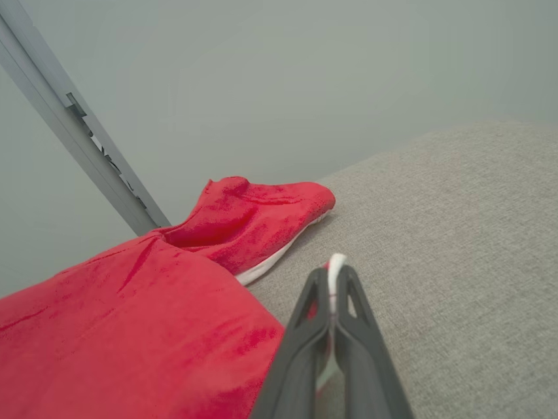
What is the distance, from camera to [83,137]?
1.835 feet

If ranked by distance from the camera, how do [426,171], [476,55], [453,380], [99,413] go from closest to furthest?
[453,380], [99,413], [426,171], [476,55]

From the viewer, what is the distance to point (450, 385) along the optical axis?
10.6 cm

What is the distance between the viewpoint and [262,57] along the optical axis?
0.542 meters

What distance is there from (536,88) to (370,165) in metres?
0.596

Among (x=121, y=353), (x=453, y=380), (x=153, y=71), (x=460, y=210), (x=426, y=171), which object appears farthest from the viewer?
(x=153, y=71)

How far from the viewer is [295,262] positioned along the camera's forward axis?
0.207m

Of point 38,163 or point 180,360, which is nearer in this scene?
point 180,360

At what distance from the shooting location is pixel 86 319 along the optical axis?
0.609 feet

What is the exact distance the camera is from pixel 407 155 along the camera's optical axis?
0.994 ft

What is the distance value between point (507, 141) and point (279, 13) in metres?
0.400

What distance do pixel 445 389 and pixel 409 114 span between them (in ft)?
1.977

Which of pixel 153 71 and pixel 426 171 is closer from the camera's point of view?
pixel 426 171

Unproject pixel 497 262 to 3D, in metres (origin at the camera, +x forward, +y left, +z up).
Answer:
(0.147, -0.109, -0.026)

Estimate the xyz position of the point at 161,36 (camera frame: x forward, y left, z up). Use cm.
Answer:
(51.1, 16.3, 24.3)

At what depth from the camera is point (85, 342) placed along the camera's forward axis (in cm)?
17.1

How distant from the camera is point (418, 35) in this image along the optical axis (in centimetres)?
56.0

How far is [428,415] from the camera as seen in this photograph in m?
0.101

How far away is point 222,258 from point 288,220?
0.049 m

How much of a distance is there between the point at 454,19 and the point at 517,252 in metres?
0.573

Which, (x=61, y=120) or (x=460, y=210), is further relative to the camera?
(x=61, y=120)

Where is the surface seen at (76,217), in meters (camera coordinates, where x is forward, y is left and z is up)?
(0.602, 0.341, -0.016)

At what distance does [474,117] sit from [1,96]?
799 mm
